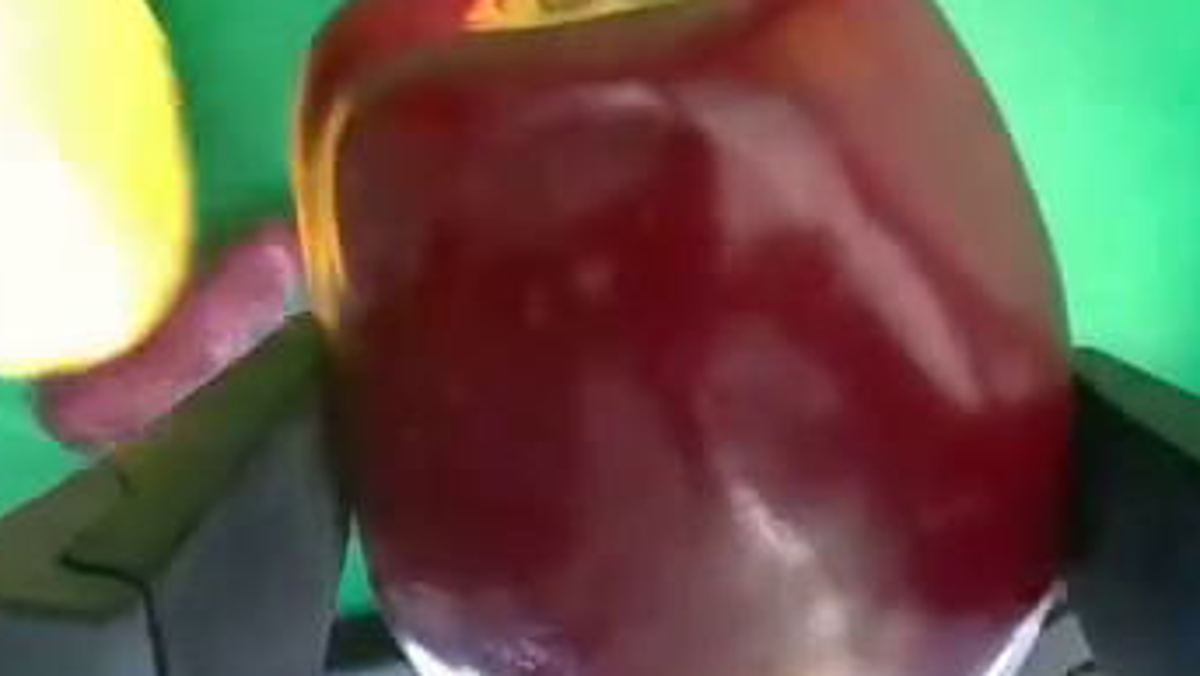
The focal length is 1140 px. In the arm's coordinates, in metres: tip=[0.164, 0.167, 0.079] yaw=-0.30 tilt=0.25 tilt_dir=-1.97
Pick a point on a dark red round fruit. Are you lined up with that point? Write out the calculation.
Dark red round fruit: pixel (673, 352)
Spot straight below the gripper: (734, 375)
Error right in the image ≈ -0.006 m
Error up in the image ≈ 0.025 m
Image right, in the arm's axes = (cos(yaw), sin(yaw)) = (cos(-0.30), sin(-0.30)) = (0.955, -0.296)
Image up, in the arm's axes = (-sin(yaw), cos(yaw)) = (0.296, 0.955)
Move = error right · image right + error up · image up = -0.006 · (0.955, -0.296) + 0.025 · (0.296, 0.955) = (0.002, 0.026) m
New position = tip + move = (0.164, 0.167) + (0.002, 0.026) = (0.166, 0.193) m
Distance to move = √(0.002² + 0.026²) = 0.026 m
Lined up (within 0.02 m)? 0.026 ≥ 0.02, so no
